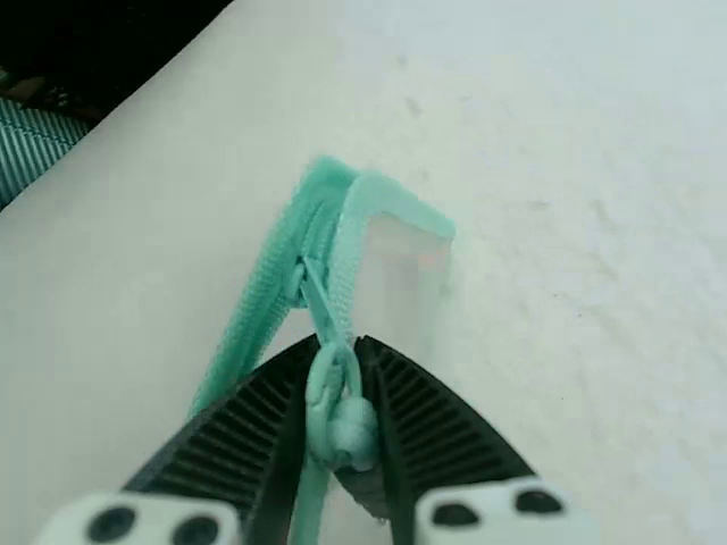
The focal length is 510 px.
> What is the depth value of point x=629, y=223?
0.267 m.
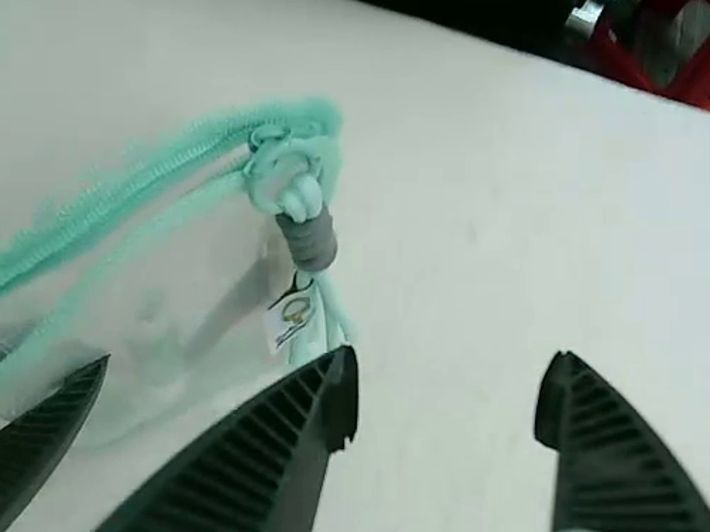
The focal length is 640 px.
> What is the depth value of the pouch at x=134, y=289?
0.381 m.
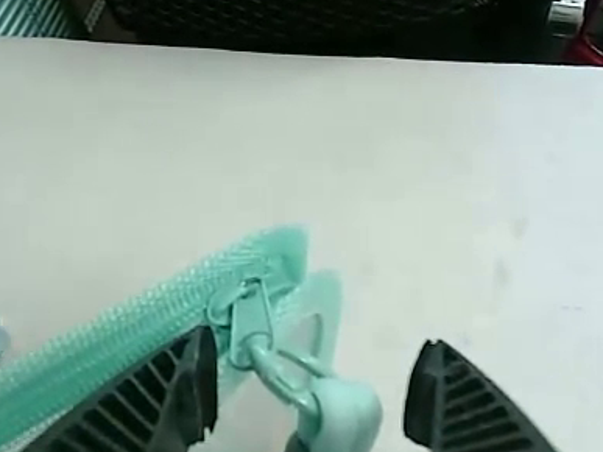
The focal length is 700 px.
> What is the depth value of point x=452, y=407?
0.112 m.
